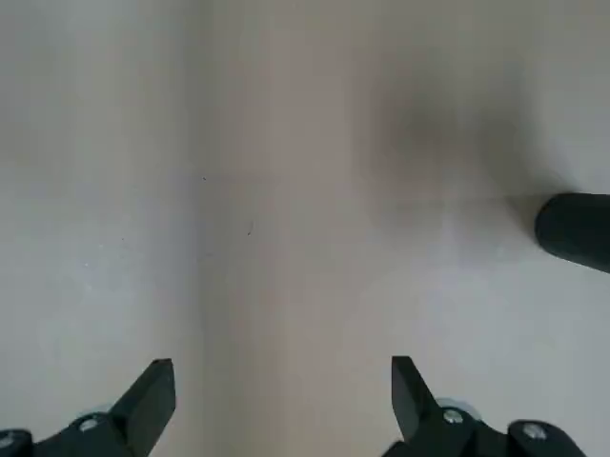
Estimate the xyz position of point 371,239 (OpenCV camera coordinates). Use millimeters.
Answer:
(94, 14, 537)

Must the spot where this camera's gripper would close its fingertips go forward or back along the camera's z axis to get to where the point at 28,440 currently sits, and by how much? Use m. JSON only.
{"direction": "back", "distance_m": 0.060}

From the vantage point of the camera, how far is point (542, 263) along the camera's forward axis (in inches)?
21.07

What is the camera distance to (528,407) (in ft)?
1.86

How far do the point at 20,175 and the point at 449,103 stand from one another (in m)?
0.63

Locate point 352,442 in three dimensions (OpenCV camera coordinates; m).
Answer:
(0.073, 0.338, 0.582)

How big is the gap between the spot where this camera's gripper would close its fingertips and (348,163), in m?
0.40

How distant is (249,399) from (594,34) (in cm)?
71.4

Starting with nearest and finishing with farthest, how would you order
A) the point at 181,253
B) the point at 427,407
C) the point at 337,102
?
the point at 427,407
the point at 337,102
the point at 181,253

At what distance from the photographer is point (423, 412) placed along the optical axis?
10.5 cm

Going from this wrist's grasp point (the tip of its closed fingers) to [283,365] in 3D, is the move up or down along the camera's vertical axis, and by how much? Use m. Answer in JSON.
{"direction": "down", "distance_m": 0.154}

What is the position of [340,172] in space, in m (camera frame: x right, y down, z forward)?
(0.049, -0.082, 0.525)

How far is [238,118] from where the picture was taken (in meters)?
0.52

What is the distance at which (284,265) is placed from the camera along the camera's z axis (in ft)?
1.79

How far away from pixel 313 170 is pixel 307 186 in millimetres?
23

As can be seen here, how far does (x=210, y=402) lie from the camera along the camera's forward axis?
1.902ft

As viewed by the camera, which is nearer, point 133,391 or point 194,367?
point 133,391

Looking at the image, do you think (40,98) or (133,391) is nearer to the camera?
(133,391)

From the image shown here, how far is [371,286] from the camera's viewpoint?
0.55 metres

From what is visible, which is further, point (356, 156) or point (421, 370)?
point (421, 370)

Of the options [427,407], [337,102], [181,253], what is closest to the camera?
[427,407]

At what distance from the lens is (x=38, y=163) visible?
53.5 centimetres

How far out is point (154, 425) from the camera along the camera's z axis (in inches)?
4.94

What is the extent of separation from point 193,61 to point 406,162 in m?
0.33

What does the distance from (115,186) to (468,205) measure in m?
0.51

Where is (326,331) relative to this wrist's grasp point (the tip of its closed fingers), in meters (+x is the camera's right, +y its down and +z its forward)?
(0.039, 0.100, 0.403)

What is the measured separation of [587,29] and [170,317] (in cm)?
71.1
